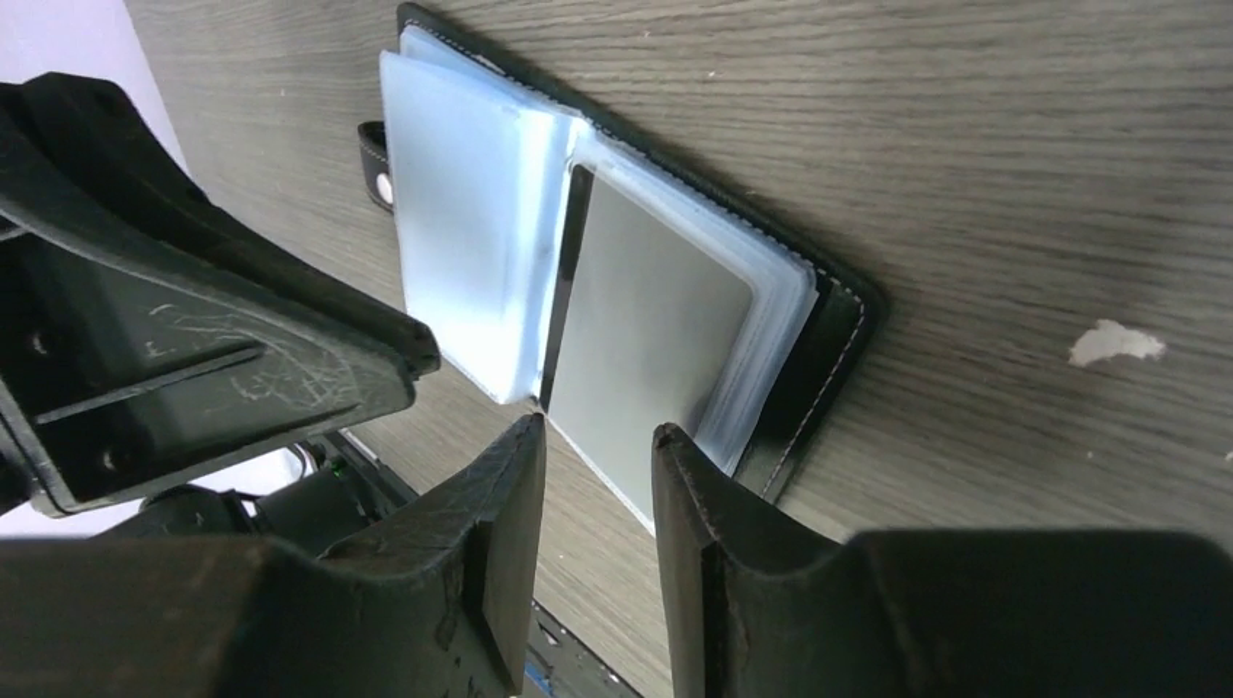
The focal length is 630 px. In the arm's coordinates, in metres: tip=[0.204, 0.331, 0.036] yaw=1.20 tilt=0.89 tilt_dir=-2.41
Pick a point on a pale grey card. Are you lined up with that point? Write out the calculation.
Pale grey card: pixel (656, 313)
Going straight down, the gripper lands at: (641, 408)
Gap right in the image ≈ 0.004 m
Gap up in the image ≈ 0.028 m
Image right, in the arm's axes = (cos(yaw), sin(yaw)) = (cos(1.20), sin(1.20)) = (0.362, 0.932)
Image up, in the arm's axes = (-sin(yaw), cos(yaw)) = (-0.932, 0.362)
Move = gap right × image right + gap up × image up = 0.004 × (0.362, 0.932) + 0.028 × (-0.932, 0.362) = (-0.025, 0.014) m
Goal = tip + move = (0.204, 0.331) + (-0.025, 0.014) = (0.179, 0.345) m
Distance to move = √((-0.025)² + 0.014²) = 0.029 m
Lined up (within 0.02 m)? 0.029 ≥ 0.02, so no
